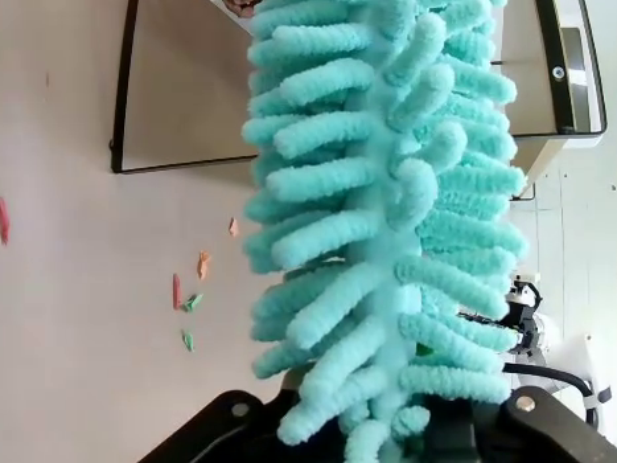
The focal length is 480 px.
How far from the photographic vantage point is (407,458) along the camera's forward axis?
0.108 m

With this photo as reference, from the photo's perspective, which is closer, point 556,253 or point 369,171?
point 369,171

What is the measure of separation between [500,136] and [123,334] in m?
0.351

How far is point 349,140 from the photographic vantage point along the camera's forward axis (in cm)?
11.4

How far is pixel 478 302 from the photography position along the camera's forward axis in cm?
11.3

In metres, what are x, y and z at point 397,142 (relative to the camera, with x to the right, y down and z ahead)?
(0.021, -0.021, 0.112)

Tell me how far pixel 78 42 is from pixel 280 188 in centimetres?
30.7

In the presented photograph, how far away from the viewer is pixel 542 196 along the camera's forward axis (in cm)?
323.0

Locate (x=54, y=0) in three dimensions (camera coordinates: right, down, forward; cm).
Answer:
(-19.2, -16.9, 29.4)

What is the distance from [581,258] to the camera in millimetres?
3083

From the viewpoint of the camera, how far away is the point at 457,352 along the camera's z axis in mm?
111

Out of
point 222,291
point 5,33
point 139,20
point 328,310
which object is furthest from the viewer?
point 222,291

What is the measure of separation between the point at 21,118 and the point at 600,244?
11.814ft

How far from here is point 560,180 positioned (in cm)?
317.4

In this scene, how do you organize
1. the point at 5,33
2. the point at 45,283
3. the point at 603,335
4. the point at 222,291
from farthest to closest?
the point at 603,335 > the point at 222,291 > the point at 45,283 > the point at 5,33

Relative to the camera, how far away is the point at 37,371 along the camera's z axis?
287mm

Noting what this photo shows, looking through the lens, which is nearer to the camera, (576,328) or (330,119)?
(330,119)

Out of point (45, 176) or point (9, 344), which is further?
point (45, 176)

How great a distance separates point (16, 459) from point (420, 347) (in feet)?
0.973

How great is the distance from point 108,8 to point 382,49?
33.6cm

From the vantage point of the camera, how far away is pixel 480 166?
11.8 centimetres

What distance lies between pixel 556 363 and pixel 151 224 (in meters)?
0.788

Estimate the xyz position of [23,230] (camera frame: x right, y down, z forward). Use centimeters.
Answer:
(-19.2, 0.2, 28.3)
